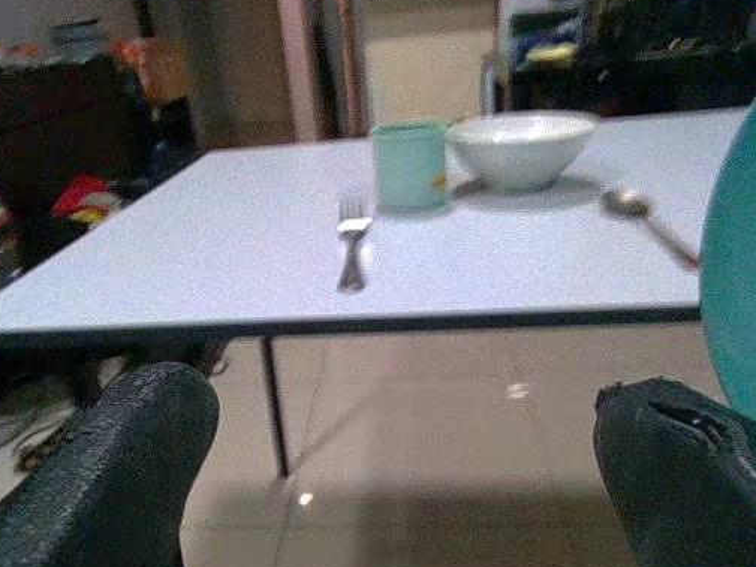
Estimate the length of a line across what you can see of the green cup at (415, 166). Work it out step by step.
Physical size ≈ 6.8 cm
Edges: (375, 166), (445, 166)
Size in the image = 445 − 375 = 70 px
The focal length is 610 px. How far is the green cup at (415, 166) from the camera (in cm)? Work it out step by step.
Distance = focal length × physical size / size in the image = 610 × 6.8 / 70 = 59.3 cm
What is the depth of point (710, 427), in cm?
7.4
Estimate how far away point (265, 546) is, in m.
1.03
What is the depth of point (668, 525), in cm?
7.8
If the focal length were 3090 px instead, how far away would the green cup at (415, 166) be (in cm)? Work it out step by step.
Distance = focal length × physical size / size in the image = 3090 × 6.8 / 70 = 300.2 cm
